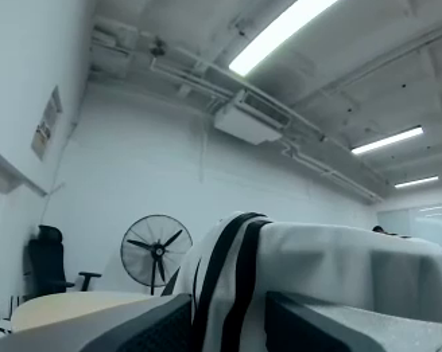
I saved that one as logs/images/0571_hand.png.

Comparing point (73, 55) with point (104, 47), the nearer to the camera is point (73, 55).
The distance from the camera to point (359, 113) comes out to 3.5 metres.
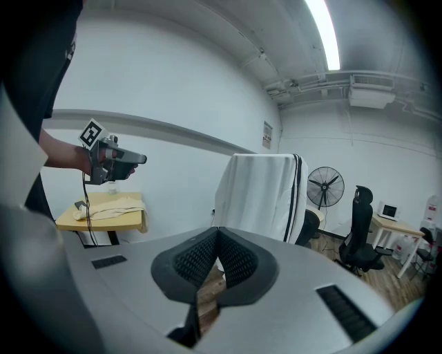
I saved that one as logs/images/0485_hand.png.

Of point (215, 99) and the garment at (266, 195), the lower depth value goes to the garment at (266, 195).
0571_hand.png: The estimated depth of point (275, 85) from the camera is 3.0 metres.
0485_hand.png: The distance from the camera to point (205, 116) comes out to 1.2 metres.
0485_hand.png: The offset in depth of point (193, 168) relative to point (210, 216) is -0.3 metres.
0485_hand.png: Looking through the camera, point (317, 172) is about 1.7 metres away.
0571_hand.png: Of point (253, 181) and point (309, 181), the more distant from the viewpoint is point (309, 181).
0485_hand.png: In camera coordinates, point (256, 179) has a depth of 0.3 metres.
